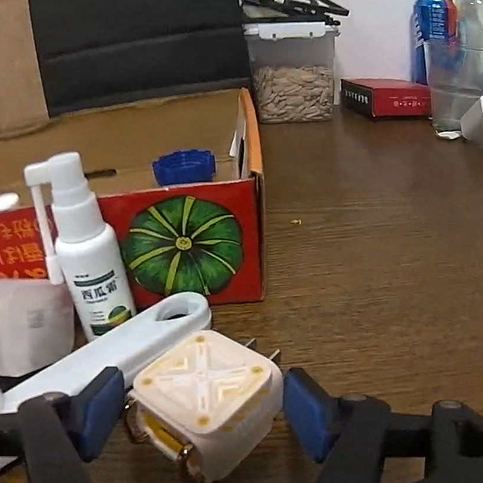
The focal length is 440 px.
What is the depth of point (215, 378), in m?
0.13
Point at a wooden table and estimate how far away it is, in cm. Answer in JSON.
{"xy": [438, 260], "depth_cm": 24.0}
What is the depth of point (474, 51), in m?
0.40
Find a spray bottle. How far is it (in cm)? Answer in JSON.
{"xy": [82, 254], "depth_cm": 18.4}
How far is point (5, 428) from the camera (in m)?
0.09
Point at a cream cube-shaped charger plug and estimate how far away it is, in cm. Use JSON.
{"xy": [209, 398], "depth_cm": 12.2}
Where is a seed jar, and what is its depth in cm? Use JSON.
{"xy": [292, 75], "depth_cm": 47.5}
